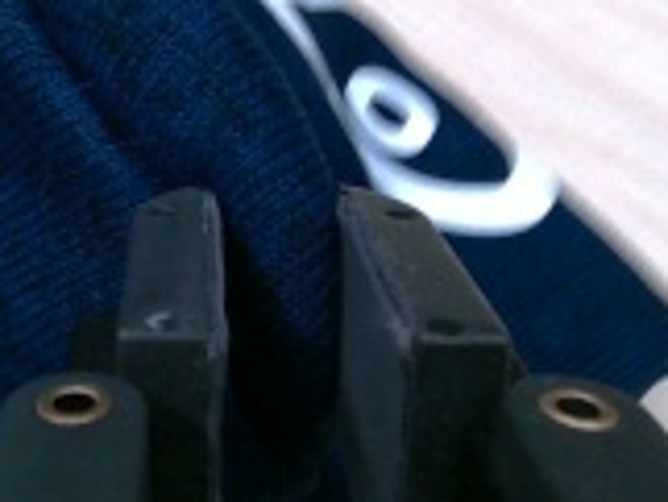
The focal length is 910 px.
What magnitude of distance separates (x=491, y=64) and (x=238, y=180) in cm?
17.1

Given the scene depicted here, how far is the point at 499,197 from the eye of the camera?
0.173 metres

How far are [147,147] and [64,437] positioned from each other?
4.1 cm

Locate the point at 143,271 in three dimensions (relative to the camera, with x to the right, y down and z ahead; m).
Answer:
(-0.016, 0.002, 0.076)

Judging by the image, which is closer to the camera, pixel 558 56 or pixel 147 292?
pixel 147 292

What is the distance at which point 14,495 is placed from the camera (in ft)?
0.179

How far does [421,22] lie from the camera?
0.256 meters

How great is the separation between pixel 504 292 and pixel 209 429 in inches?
3.76

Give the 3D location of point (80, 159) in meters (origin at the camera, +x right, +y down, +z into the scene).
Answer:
(-0.027, -0.010, 0.092)

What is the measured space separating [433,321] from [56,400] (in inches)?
1.18

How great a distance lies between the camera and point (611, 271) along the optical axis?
0.167 metres

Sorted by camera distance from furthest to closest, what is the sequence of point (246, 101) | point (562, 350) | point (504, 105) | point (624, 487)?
point (504, 105), point (562, 350), point (246, 101), point (624, 487)

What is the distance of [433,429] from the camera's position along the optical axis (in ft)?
0.239

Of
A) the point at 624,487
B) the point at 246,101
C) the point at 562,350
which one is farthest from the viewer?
the point at 562,350

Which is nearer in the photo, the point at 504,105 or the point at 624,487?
the point at 624,487

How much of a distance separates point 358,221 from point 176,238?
0.067 ft

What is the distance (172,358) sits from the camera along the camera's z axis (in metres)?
0.067

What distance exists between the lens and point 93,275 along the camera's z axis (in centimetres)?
9.4

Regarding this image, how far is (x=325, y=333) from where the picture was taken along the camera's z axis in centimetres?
9.2

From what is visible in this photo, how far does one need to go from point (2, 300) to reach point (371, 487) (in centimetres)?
4.4

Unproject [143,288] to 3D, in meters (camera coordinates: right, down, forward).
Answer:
(-0.016, 0.003, 0.073)

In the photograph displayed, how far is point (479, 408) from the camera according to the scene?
0.074 m

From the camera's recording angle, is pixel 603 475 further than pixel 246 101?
No
